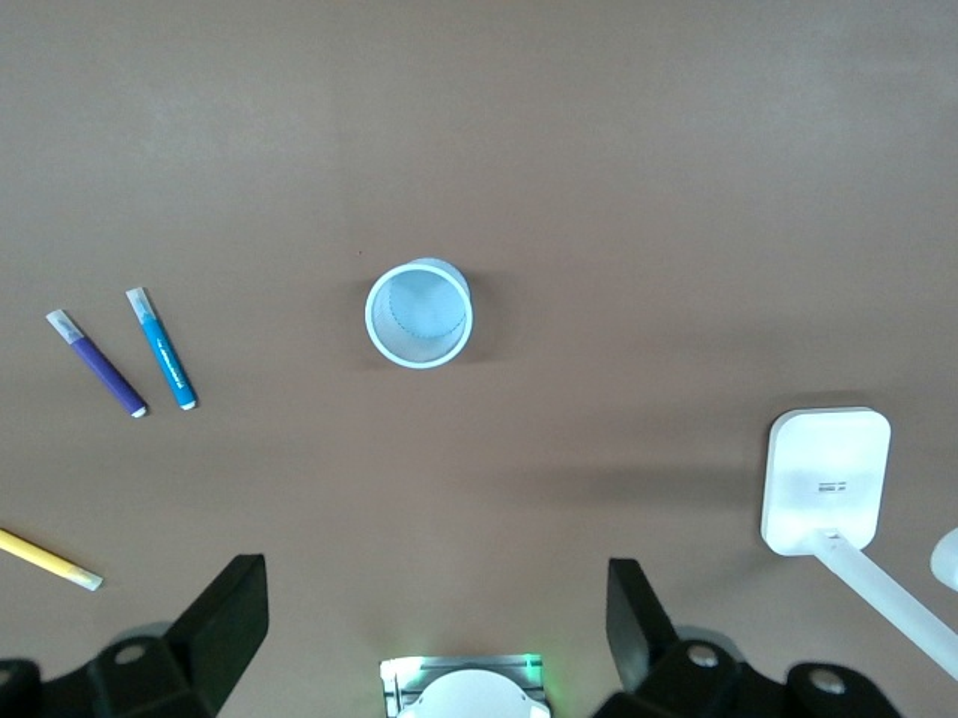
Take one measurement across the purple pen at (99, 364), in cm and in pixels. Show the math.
Physical span ≈ 13.4 cm
Opposite edges: (53, 312), (143, 414)
Apparent span = √((143 − 53)² + (414 − 312)²) = 136 px
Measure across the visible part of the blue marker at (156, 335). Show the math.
Physical span ≈ 13.3 cm
Opposite edges: (135, 289), (190, 408)
Apparent span = √((190 − 135)² + (408 − 289)²) = 131 px
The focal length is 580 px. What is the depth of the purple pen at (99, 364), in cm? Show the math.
Distance from the camera = focal length × physical span / apparent span = 580 × 13.4 / 136 = 57.1 cm
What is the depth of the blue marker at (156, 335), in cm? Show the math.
Distance from the camera = focal length × physical span / apparent span = 580 × 13.3 / 131 = 58.9 cm
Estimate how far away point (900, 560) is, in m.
0.655
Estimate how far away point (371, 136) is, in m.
0.539
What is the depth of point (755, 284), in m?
0.572
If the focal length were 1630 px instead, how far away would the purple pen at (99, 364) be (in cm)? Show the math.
Distance from the camera = focal length × physical span / apparent span = 1630 × 13.4 / 136 = 160.6 cm
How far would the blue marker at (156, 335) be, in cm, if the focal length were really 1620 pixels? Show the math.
Distance from the camera = focal length × physical span / apparent span = 1620 × 13.3 / 131 = 164.5 cm
